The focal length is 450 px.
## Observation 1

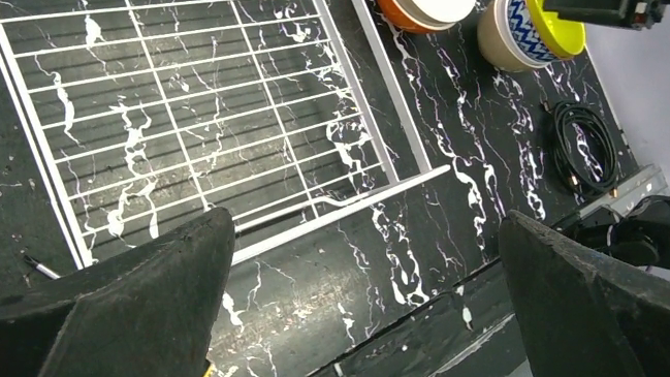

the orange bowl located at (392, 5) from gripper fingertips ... 38.8 cm
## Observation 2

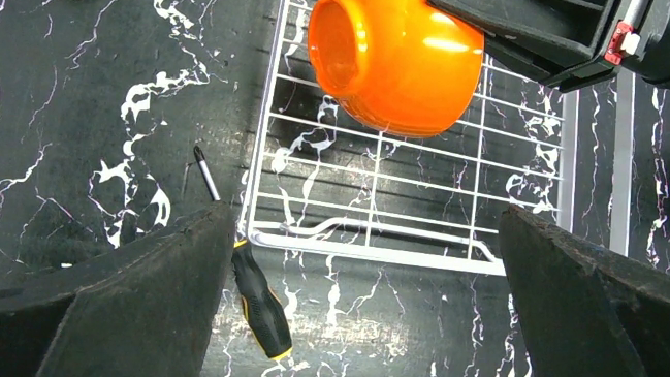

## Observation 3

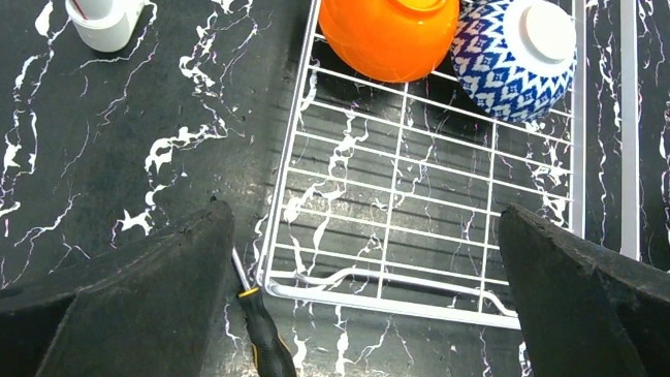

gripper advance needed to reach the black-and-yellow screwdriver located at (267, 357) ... 0.9 cm
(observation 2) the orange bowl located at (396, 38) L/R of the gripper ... right
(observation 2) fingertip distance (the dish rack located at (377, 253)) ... 20.9 cm
